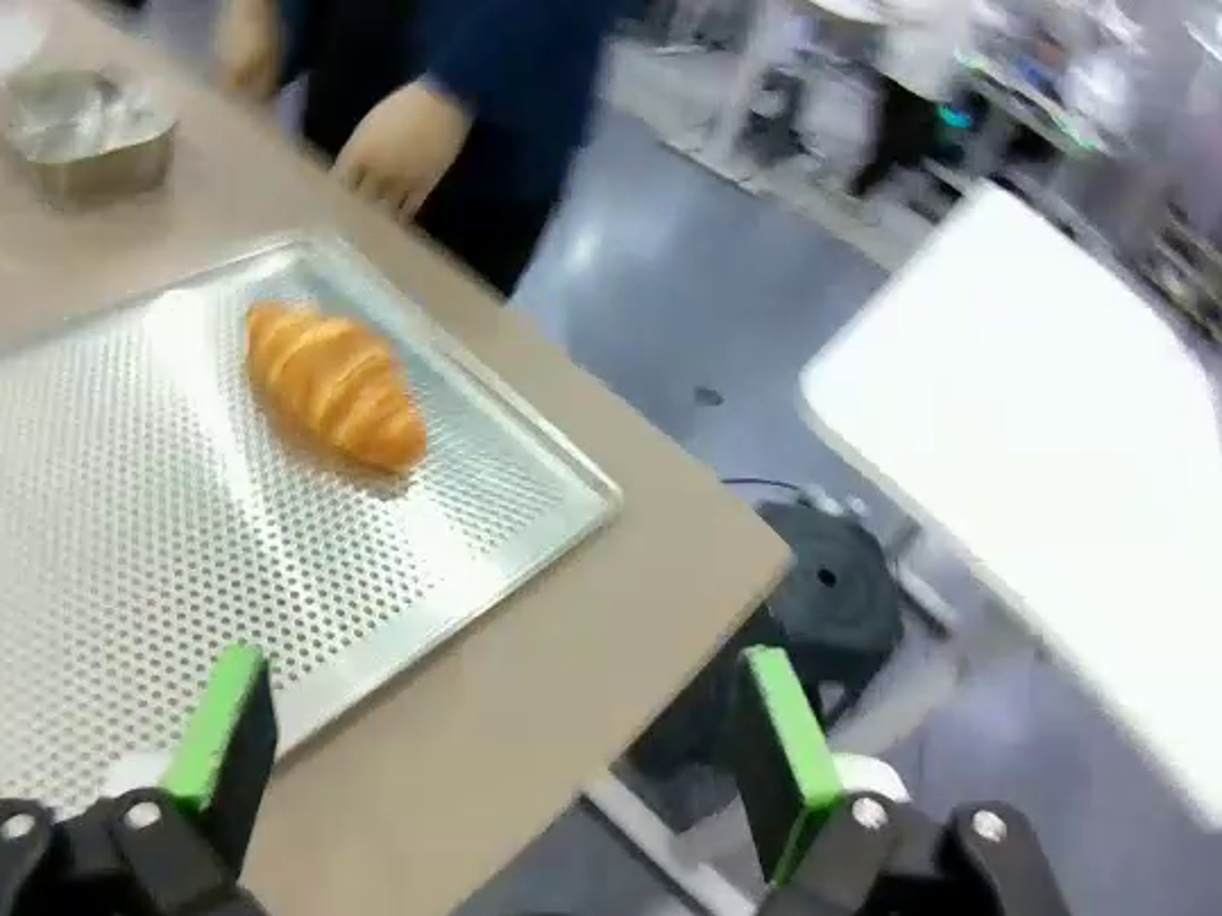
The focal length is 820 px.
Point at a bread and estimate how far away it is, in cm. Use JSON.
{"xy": [325, 370], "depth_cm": 44.6}
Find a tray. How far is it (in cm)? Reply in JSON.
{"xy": [48, 524], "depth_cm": 37.5}
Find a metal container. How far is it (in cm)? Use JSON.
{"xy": [87, 132], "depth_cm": 64.1}
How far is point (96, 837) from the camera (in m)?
0.085
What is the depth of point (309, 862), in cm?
30.7
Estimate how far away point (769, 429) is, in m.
2.103
